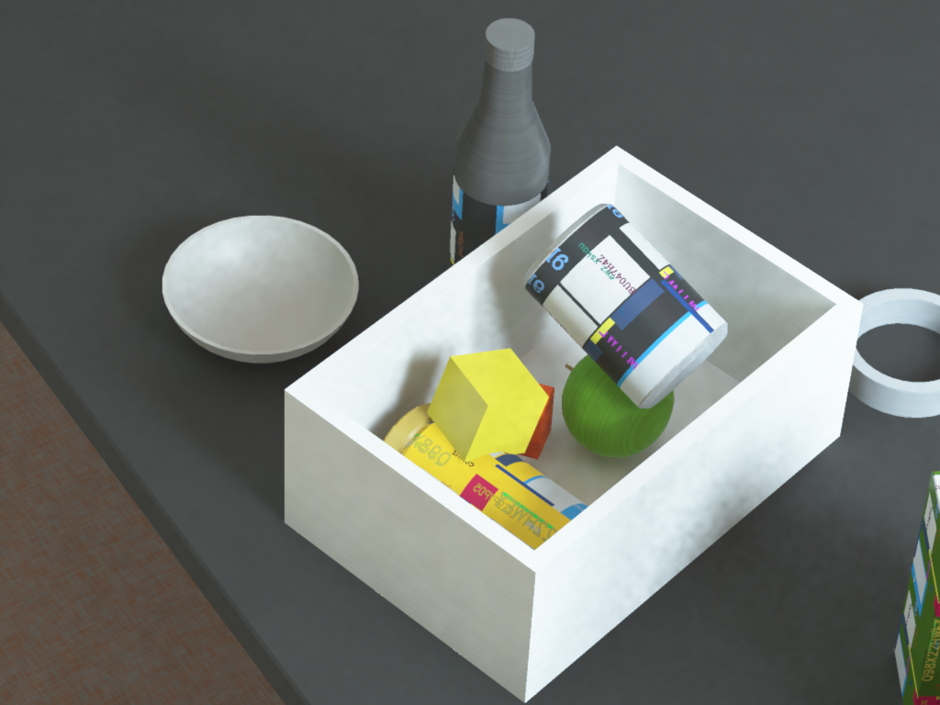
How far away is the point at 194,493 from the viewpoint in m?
2.090

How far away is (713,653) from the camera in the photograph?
2.019 meters

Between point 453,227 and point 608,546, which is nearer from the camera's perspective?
point 608,546

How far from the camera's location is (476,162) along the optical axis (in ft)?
6.878

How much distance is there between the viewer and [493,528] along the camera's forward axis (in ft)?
6.305

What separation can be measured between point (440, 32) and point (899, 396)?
0.465 metres

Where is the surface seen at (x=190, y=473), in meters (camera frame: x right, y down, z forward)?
(-0.174, 0.075, 2.101)

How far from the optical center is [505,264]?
6.867 ft

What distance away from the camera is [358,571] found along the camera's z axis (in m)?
2.043

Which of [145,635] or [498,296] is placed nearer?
[498,296]

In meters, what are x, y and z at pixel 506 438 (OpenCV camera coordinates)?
(0.022, 0.052, 2.027)

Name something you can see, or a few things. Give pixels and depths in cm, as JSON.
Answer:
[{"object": "can", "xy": [625, 305], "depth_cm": 201.3}, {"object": "cube", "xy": [487, 404], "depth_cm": 199.6}]

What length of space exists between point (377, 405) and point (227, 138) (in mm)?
328

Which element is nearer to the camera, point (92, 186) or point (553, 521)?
point (553, 521)

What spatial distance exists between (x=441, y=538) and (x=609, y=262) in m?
0.200

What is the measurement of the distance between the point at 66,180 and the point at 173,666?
2.821ft

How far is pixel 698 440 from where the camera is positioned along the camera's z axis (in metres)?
1.976

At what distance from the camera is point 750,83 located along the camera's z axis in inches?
93.52
